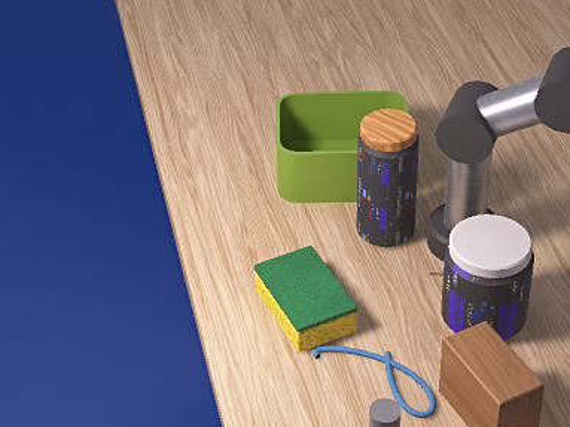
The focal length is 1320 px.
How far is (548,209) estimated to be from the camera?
5.007ft

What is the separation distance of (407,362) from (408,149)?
0.735 ft

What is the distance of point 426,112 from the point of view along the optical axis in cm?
167.3

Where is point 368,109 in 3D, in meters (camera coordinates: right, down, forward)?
(0.101, -0.126, 1.599)

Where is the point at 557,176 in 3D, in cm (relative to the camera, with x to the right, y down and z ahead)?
(32.4, -4.4, 157.0)

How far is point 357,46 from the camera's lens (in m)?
1.789

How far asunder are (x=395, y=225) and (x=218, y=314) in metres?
0.219

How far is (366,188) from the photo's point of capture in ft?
4.698

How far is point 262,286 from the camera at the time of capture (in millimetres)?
1405

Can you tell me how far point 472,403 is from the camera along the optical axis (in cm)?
125.9

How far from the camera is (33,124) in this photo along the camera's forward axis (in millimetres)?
2845

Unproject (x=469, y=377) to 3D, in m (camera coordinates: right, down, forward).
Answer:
(0.173, 0.153, 1.245)

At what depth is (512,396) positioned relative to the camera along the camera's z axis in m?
1.213

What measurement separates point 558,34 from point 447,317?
0.588 meters

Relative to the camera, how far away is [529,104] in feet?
4.277
